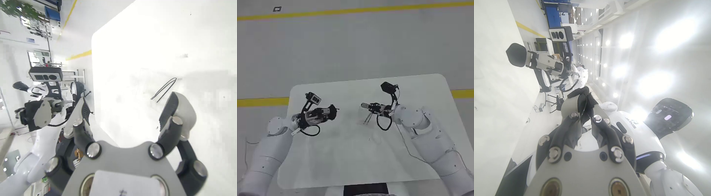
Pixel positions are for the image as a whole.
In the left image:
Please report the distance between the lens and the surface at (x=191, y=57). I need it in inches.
6.8 in
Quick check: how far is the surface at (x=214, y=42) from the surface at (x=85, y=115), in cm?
24.2 cm
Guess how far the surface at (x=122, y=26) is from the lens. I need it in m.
0.309 m
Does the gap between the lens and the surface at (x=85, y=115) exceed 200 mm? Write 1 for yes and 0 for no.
0
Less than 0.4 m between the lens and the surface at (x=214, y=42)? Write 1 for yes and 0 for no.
1
